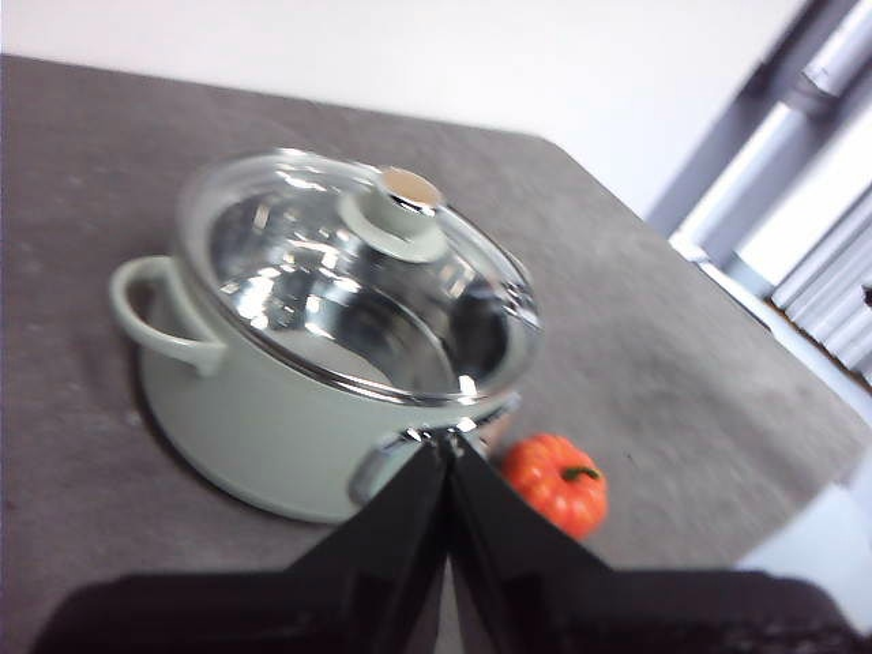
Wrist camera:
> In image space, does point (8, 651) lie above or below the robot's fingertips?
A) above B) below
B
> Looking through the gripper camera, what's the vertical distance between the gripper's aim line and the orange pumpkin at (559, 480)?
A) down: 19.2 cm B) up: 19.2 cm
A
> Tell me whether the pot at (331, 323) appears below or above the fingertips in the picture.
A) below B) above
B
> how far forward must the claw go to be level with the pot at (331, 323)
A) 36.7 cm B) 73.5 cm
A
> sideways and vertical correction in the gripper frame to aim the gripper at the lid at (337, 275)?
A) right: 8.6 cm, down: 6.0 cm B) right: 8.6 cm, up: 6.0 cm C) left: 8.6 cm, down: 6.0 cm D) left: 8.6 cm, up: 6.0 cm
C
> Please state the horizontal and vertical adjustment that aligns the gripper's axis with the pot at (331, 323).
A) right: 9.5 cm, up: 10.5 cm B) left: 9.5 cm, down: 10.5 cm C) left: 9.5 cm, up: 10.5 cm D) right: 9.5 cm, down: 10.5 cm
B
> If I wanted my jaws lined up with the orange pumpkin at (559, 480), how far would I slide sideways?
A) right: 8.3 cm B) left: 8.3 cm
A
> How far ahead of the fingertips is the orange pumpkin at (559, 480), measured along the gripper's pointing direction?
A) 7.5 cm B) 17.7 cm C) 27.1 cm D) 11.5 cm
C
